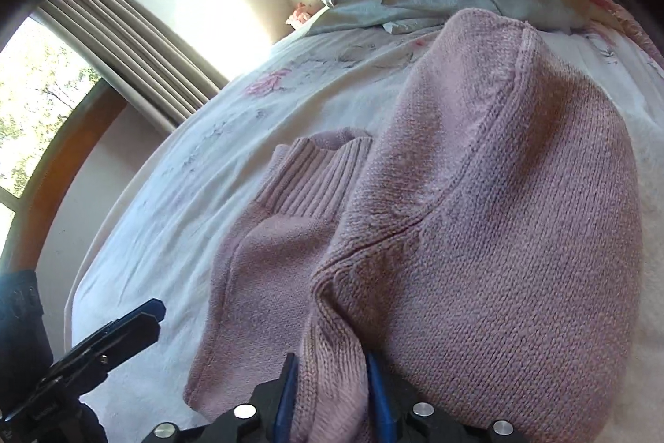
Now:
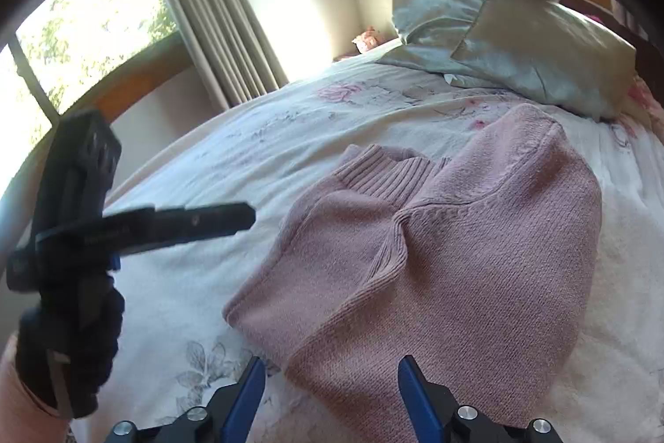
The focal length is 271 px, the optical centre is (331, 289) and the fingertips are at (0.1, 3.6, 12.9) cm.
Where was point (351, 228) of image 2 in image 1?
[285, 272]
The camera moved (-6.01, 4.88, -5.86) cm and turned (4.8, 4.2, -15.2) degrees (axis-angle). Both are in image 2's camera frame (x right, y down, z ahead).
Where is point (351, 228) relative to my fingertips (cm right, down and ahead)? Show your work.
Same point in image 1: (285, 272)
Lens distortion: small
Without the rotation = (285, 272) rotated by (-4.8, -4.2, 15.2) degrees = (268, 280)
Disparity in x = 268 - 351 = -83 px
Pixels from centre = 268 - 331 = -63 px
Depth = (focal length · move right - pixels from centre · move ahead) / disparity = (271 · (-6.01) - (-63) · (-5.86)) / (-83) = (-1628.71 - 369.18) / (-83) = -1997.89 / (-83) = 24.1 cm
Right of the camera ≈ 1.9 cm
Down from the camera ≈ -5.6 cm
Offset = (right, down, depth) - fingertips = (1.9, -5.6, 24.1) - (0.1, 3.6, 12.9) = (1.8, -9.2, 11.2) cm
Is that point where the fingertips would close? no
